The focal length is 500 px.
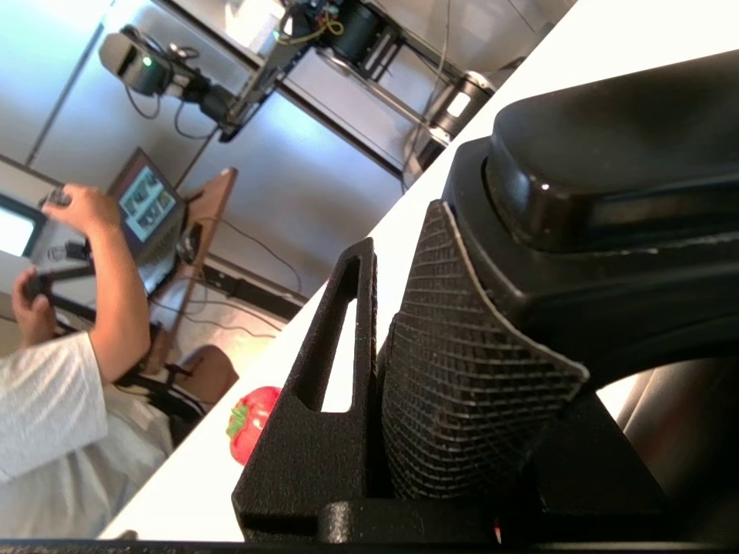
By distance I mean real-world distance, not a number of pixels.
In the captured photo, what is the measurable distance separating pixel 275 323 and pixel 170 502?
1.137 metres

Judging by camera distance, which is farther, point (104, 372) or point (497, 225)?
point (104, 372)

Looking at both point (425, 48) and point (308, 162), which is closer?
point (425, 48)

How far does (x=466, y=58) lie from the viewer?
1.467 metres

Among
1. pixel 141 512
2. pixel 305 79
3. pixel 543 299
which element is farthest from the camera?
pixel 305 79

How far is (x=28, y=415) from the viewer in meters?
0.778

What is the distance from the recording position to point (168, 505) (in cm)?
60.9

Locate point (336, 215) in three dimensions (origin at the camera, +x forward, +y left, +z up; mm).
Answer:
(1788, 118, 216)

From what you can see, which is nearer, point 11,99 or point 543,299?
point 543,299

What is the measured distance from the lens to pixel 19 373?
0.793 m

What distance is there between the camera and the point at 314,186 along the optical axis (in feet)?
5.585

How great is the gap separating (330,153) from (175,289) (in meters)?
0.740

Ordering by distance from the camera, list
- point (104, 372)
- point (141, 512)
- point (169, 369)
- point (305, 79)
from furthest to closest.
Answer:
point (305, 79) → point (169, 369) → point (104, 372) → point (141, 512)

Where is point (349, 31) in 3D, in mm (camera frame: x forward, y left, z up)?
(1157, 45, 563)

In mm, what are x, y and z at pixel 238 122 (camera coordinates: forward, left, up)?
(1206, 312, 367)

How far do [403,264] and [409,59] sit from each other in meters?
0.988

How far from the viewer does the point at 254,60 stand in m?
1.410

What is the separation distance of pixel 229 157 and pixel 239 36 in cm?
34.3

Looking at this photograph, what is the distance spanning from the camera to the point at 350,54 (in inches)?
46.41

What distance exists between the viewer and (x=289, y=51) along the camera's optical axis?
3.770 feet

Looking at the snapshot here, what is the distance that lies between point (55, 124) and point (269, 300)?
2.495 ft

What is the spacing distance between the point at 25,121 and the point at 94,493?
1045 mm

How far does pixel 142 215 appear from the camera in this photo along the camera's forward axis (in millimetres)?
1360
